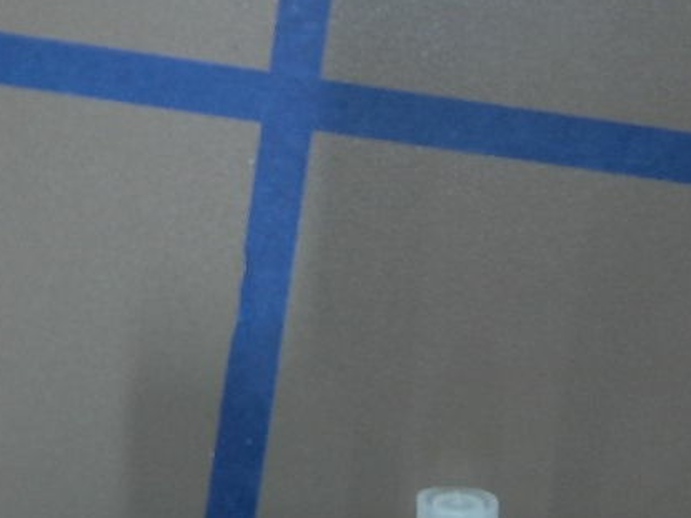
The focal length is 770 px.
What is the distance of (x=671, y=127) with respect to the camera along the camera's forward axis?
14.9 cm

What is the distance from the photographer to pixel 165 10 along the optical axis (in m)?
0.153

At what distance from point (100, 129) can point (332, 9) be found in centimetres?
5.1

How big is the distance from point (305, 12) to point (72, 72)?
0.047m

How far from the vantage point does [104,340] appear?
156 mm

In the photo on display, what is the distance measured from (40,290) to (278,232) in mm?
49

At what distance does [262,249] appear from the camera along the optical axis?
0.154m

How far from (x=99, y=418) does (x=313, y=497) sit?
46mm

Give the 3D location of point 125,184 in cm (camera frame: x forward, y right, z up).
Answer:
(15.5, -4.3, 1.5)

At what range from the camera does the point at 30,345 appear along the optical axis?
6.18 inches

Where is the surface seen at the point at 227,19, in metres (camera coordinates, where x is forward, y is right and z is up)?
(0.152, -0.023, 0.047)

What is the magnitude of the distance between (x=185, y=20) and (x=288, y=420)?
0.268 ft

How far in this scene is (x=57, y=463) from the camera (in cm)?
15.8

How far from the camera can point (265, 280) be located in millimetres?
154

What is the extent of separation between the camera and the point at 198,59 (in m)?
0.153

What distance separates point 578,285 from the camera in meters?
0.152

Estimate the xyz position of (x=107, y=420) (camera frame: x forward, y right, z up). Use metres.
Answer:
(0.157, -0.048, -0.032)

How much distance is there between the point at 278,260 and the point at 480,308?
0.041 m
